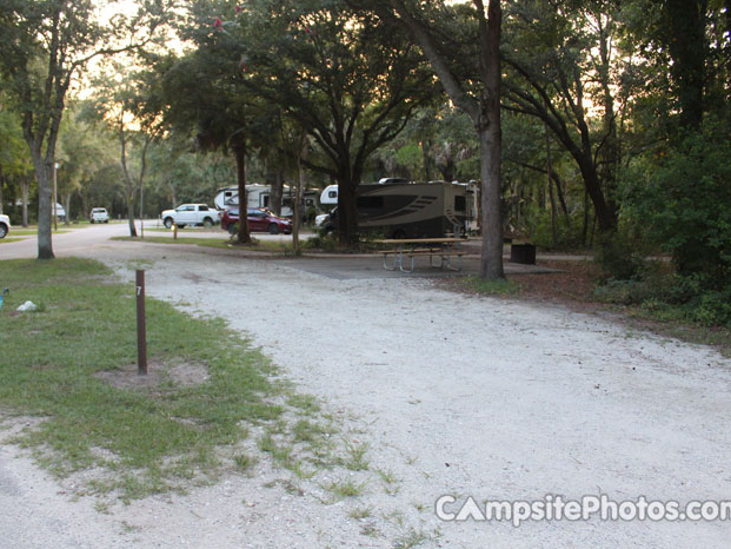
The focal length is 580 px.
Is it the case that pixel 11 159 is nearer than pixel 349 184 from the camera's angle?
No

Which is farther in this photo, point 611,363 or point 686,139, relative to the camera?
point 686,139

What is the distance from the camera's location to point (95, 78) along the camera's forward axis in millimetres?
25625

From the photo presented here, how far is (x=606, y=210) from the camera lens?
1860 cm

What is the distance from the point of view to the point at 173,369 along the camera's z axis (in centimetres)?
574

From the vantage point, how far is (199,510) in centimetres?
314

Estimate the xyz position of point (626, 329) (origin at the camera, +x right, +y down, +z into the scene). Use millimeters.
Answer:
(3627, 759, 8210)

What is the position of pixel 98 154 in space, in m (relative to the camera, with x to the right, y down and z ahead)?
(-22.43, -10.03, 48.28)

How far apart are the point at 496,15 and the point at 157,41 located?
32.7 ft

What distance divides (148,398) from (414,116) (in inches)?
829

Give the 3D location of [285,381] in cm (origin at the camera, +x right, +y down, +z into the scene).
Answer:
(-76, 101, 550)

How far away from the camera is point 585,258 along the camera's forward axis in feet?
58.4

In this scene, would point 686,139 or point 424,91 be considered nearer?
point 686,139

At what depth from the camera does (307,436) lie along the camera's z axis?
415 cm

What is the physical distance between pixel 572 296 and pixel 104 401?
884cm

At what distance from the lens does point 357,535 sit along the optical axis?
9.73 ft

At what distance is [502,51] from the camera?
1640 cm

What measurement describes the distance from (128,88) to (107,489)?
93.1ft

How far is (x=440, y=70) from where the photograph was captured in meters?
12.5

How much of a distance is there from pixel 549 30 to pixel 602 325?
27.9 feet

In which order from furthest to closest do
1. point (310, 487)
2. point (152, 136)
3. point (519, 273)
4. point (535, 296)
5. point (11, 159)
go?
point (11, 159) > point (152, 136) > point (519, 273) > point (535, 296) > point (310, 487)

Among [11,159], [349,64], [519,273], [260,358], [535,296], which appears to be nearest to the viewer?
[260,358]

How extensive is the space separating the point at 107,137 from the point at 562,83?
36671 millimetres
